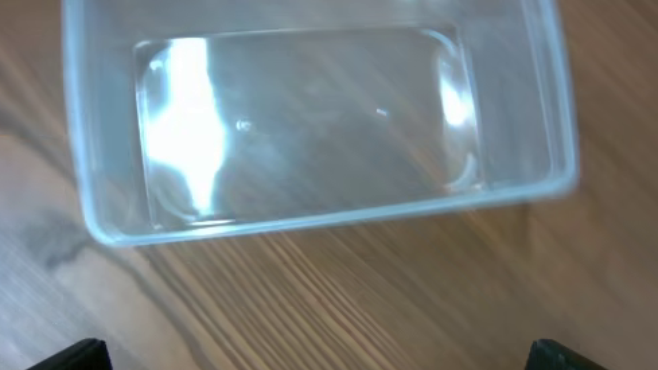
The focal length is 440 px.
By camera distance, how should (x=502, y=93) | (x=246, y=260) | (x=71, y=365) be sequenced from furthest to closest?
(x=502, y=93) → (x=246, y=260) → (x=71, y=365)

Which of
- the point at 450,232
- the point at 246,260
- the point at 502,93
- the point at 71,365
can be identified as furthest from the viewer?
the point at 502,93

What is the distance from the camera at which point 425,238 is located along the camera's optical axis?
14.76 inches

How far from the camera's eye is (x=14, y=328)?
31.8cm

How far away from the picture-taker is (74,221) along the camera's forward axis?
336 mm

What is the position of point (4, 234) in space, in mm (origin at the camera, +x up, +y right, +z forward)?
(-38, -249, 327)

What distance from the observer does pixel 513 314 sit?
37.7 cm

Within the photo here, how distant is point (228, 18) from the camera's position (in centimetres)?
37.7

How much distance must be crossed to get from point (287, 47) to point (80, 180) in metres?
0.201

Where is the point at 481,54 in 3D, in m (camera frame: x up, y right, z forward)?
(0.119, 0.139, 0.408)

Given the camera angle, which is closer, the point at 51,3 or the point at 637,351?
the point at 51,3

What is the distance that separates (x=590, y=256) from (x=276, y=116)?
12.13 inches

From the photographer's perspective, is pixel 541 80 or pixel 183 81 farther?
pixel 541 80

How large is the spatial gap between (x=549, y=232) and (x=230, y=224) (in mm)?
282

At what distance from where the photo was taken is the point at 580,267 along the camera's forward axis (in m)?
0.392

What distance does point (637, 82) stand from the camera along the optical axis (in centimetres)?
42.8

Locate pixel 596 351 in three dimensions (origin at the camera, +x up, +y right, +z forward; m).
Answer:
(-0.149, 0.239, 0.383)

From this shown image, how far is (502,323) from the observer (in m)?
0.374

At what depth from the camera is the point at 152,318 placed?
334 millimetres

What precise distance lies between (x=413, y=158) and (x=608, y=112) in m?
0.201

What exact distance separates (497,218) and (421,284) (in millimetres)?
91

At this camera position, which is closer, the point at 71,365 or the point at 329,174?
the point at 71,365

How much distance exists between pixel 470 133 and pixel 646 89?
19.1cm
